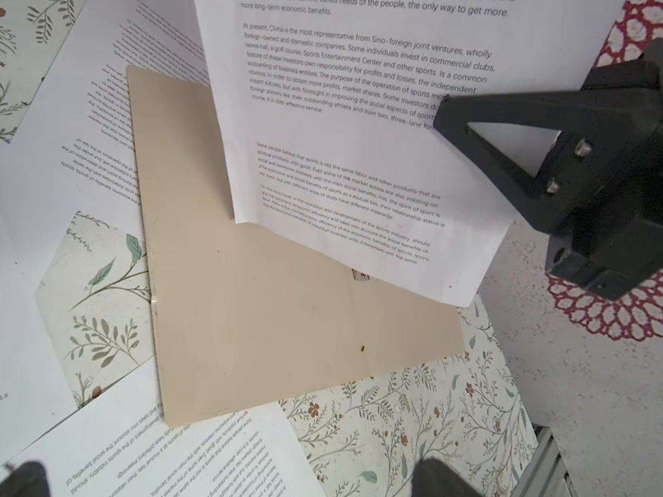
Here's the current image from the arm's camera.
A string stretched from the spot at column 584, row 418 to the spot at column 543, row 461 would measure 95 millimetres.
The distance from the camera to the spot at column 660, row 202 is 184 millimetres.
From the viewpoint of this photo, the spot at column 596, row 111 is 188 millimetres away.
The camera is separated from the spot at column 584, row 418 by 737 millimetres.
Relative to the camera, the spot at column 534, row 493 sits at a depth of 658 millimetres.
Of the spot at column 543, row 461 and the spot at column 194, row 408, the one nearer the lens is the spot at column 194, row 408.
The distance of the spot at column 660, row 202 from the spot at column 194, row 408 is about 284 millimetres.
